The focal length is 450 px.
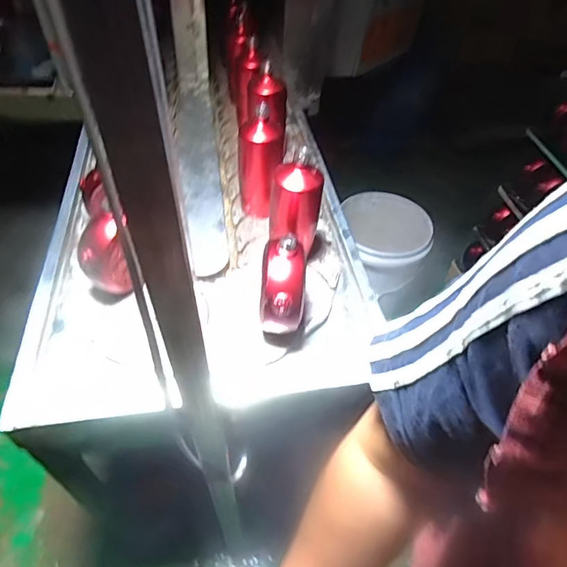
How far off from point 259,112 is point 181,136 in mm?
317

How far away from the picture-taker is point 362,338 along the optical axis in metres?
0.731

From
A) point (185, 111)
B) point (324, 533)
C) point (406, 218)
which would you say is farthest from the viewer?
point (406, 218)

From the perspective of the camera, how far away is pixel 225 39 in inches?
47.68

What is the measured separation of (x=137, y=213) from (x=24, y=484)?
1.155 metres

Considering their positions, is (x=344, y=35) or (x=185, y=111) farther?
(x=344, y=35)

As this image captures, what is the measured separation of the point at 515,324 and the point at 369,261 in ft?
3.749

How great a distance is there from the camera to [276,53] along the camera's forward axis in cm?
125.0

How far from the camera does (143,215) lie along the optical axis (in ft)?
0.955

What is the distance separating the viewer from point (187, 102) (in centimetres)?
110.6

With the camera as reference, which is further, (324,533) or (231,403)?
(231,403)

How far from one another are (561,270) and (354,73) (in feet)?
5.522

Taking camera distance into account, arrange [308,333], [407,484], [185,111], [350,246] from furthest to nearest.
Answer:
[185,111], [350,246], [308,333], [407,484]

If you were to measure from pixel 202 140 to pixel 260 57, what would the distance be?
0.734 feet

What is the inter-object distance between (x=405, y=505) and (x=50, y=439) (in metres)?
0.481

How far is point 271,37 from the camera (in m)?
1.242

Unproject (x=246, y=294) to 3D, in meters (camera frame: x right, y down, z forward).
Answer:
(-0.064, 0.020, 0.773)

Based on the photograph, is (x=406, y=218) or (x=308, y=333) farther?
(x=406, y=218)

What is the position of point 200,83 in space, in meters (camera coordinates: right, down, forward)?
(-0.227, -0.547, 1.222)

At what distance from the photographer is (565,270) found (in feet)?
0.477

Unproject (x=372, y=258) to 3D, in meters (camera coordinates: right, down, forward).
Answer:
(0.259, -0.074, 1.300)

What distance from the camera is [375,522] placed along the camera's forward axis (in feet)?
1.077

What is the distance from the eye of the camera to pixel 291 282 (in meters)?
0.625
